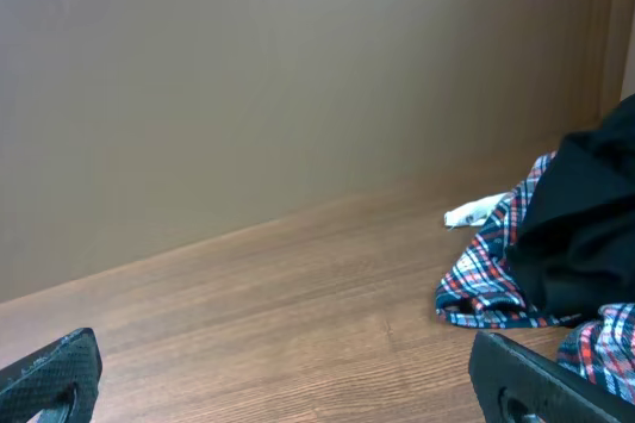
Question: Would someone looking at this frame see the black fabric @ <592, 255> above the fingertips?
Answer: yes

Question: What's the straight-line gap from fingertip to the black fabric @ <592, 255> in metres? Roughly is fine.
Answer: 0.30 metres

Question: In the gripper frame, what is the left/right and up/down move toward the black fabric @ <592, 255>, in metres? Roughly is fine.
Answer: 0.22 metres right; 0.08 metres down

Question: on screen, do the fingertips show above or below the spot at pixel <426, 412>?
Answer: above

